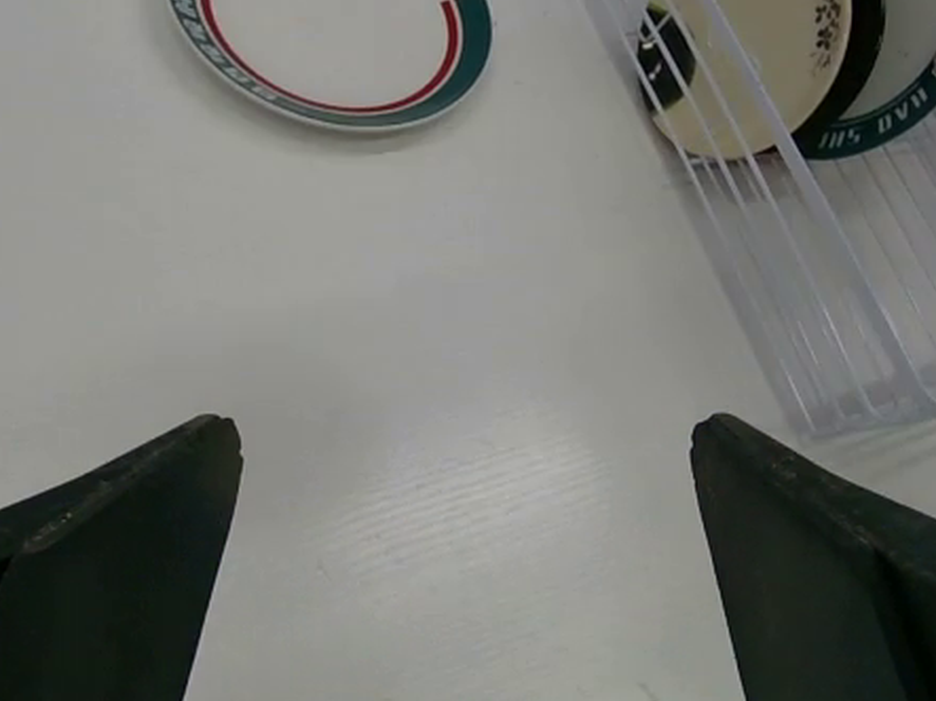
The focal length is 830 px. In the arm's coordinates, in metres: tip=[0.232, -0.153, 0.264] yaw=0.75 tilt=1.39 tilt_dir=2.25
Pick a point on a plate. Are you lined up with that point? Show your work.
Plate: pixel (345, 15)
Where the gripper would land if it went straight down: (294, 626)
Offset right in the picture ~ -0.008 m, ignoring height (the point only appears right of the landing spot because of the viewpoint)
Offset up in the picture ~ 0.360 m
Picture right, in the arm's axes = (cos(yaw), sin(yaw)) = (cos(0.75), sin(0.75)) = (0.732, 0.682)
Picture up, in the arm's axes = (-sin(yaw), cos(yaw)) = (-0.682, 0.732)
Move = offset right * picture right + offset up * picture up = -0.008 * (0.732, 0.682) + 0.360 * (-0.682, 0.732) = (-0.251, 0.258) m
Target = tip + move = (0.232, -0.153) + (-0.251, 0.258) = (-0.019, 0.105) m
Distance to move = sqrt((-0.251)**2 + 0.258**2) = 0.360 m
Lined up (within 0.02 m)? 0.360 >= 0.02, so no
